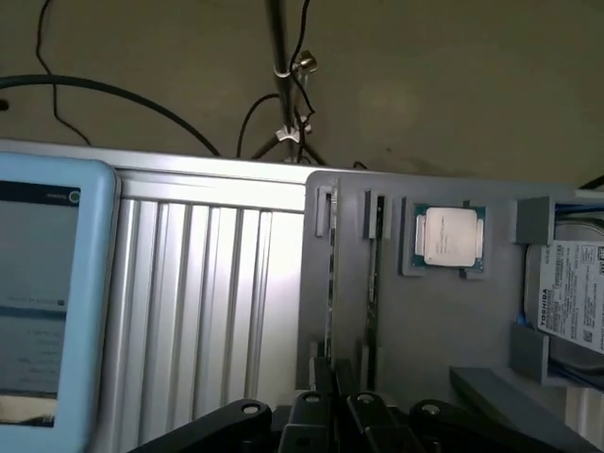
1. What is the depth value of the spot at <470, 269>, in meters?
0.272 m
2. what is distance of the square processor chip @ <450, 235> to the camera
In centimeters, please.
26.8 cm
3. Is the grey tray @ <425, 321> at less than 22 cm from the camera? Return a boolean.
false
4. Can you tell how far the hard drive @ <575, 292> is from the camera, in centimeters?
22.5 cm
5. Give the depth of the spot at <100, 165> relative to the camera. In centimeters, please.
25.6 cm
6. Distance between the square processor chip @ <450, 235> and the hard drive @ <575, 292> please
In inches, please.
3.2 in
